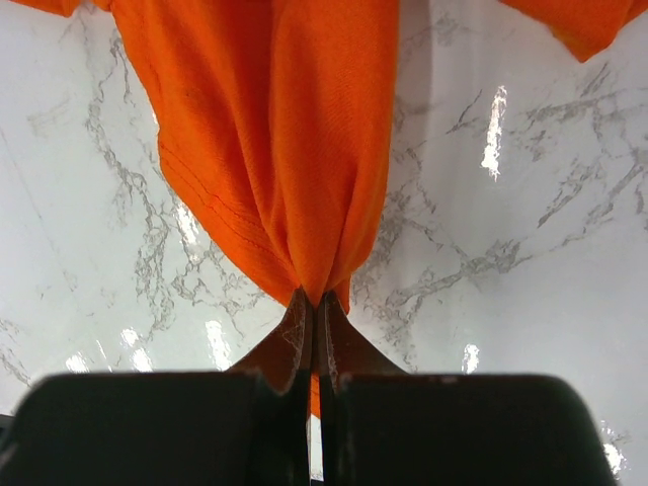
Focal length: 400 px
**Question:** What depth would a depth sensor at the camera report for pixel (631,191)? (in cm) Just the number.
**Answer:** 12.9

**Question:** Does the camera see pixel (488,229) from a shorter distance than pixel (369,276)? (Y/N)
**Answer:** Y.

**Question:** For the log: distance between pixel (631,191) and pixel (326,30)? (in cm) Just the number.
**Answer:** 11.2

**Question:** 10 cm: is pixel (398,72) farther than that from the camera? (Y/N)
**Answer:** Y.

**Question:** Does pixel (287,375) appear closer to the camera than pixel (326,30) in this picture? (Y/N)
**Answer:** Y.

**Question:** Work out how far pixel (88,231) is from the camera's viewpoint. (in cm) Just the number.
**Answer:** 20.6

